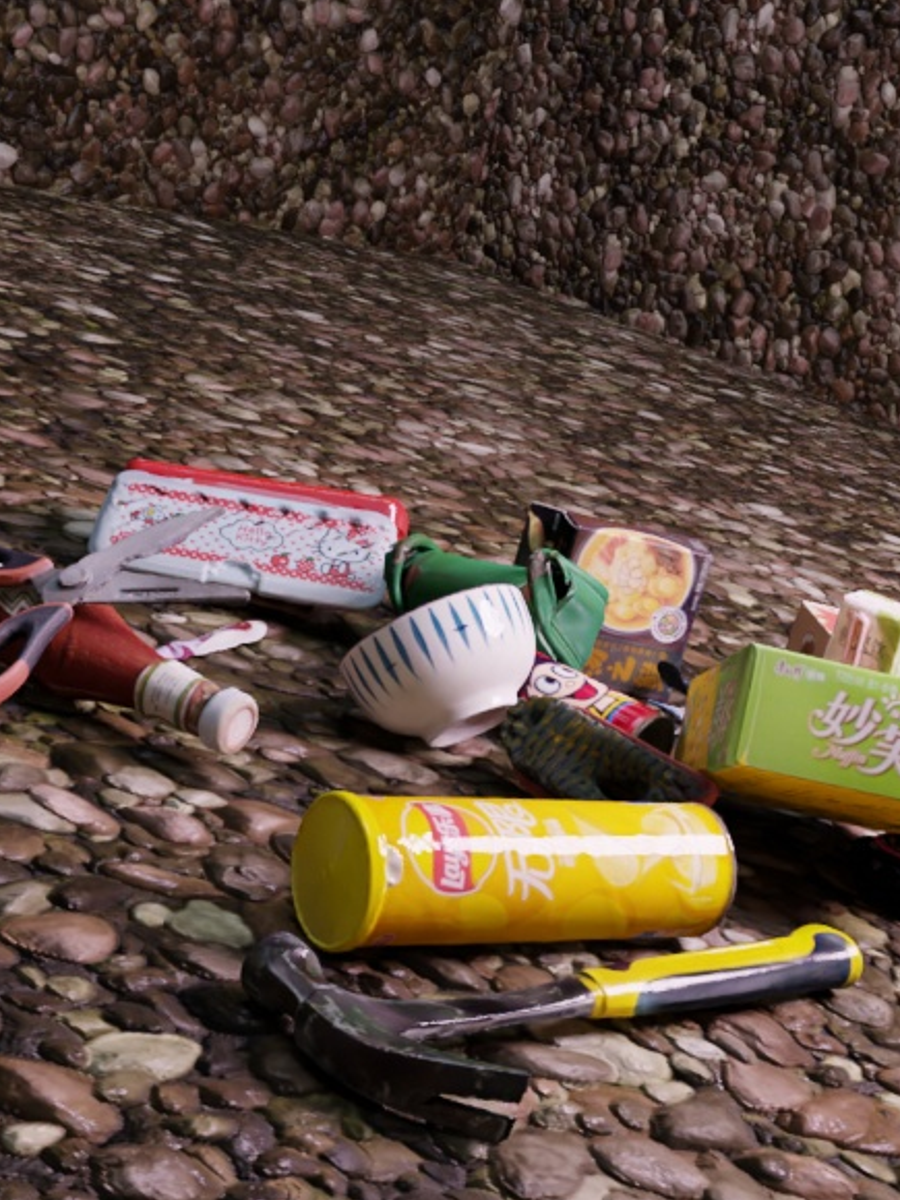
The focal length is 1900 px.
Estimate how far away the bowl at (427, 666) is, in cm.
111.8
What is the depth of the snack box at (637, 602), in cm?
133.1
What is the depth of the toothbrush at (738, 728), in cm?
126.2
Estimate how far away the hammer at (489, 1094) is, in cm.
84.6
